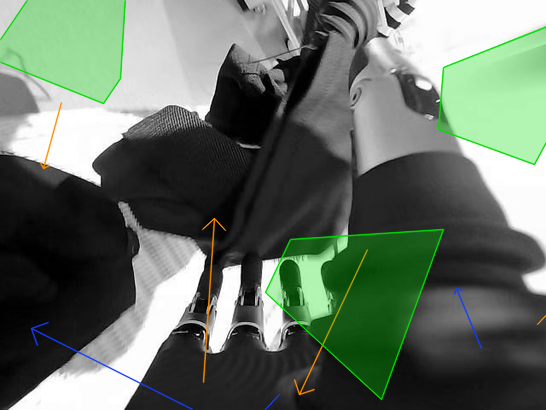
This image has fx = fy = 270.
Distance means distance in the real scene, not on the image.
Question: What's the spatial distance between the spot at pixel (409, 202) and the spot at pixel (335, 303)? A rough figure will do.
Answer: 3 centimeters

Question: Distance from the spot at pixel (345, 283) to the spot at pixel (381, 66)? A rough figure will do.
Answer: 12 centimeters

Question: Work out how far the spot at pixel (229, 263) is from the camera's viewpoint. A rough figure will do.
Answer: 17 centimeters

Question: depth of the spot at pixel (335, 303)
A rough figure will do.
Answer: 6 centimeters

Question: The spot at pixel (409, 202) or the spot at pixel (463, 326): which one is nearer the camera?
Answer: The spot at pixel (463, 326)

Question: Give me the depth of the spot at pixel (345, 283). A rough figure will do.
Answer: 7 centimeters

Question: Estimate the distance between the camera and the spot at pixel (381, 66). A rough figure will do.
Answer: 14 centimeters

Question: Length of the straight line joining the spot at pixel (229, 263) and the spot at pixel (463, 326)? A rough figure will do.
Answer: 14 centimeters

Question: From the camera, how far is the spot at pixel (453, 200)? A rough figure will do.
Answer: 7 centimeters

